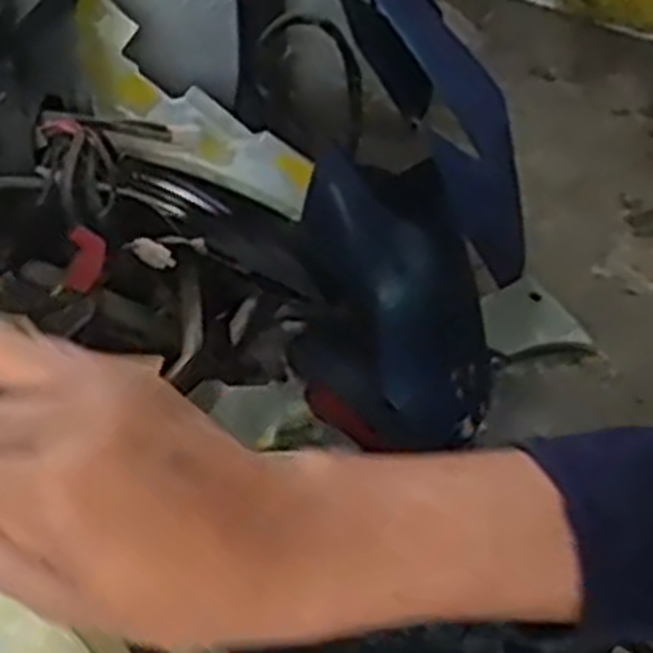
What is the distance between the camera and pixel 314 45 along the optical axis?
1131 mm

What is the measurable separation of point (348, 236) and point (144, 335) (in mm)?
246

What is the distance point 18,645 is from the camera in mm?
325

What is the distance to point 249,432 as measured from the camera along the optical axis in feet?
3.302

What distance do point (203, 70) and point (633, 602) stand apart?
1.034 meters

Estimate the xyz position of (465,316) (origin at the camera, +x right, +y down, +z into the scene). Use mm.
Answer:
(133, -11, 1028)

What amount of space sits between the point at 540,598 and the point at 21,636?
164 mm

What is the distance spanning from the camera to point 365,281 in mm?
1014

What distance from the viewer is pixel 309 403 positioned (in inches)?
40.36

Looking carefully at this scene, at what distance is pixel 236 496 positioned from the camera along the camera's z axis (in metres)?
0.310

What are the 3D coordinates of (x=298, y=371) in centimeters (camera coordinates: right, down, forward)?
(-3.0, 4.5, 103.6)

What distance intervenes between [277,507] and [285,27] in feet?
2.928

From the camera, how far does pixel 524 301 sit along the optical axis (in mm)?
1188

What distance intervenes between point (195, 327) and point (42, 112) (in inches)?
9.44

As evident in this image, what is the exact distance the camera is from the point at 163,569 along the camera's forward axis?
11.64 inches

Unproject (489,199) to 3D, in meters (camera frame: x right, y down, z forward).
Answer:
(0.174, -0.138, 1.140)

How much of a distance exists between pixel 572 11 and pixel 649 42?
0.127 m

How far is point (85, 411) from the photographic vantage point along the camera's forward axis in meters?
0.293
